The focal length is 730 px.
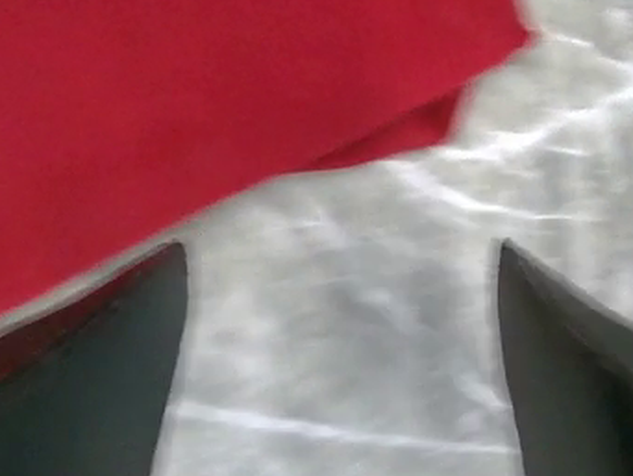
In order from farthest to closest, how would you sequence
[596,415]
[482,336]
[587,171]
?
[482,336] → [587,171] → [596,415]

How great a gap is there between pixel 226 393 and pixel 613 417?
0.682 ft

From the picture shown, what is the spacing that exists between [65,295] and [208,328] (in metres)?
0.049

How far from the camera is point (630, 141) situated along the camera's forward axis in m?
0.235

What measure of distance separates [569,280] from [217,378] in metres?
0.130

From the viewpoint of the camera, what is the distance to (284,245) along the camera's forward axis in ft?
0.810

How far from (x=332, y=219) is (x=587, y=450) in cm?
16.3

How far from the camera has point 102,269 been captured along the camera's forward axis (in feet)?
0.812

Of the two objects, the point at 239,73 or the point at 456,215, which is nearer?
the point at 239,73

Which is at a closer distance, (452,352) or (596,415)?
(596,415)

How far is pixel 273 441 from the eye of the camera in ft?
0.917

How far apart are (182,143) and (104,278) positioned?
55 mm

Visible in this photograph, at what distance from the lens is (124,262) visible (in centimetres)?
24.7

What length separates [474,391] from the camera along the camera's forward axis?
27.3cm

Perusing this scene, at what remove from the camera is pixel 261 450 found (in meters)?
0.281

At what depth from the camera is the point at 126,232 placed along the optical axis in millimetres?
241

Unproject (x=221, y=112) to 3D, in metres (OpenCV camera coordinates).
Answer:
(-0.029, -0.039, 0.225)

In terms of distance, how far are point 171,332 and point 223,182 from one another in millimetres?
101

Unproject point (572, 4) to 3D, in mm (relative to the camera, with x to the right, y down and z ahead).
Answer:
(80, -72, 216)

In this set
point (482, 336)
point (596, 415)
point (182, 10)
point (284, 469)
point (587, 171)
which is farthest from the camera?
point (284, 469)

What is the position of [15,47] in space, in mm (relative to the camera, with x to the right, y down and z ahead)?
(-89, -57, 217)

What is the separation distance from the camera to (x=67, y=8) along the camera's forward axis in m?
0.212

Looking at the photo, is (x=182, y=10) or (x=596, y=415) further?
(x=182, y=10)
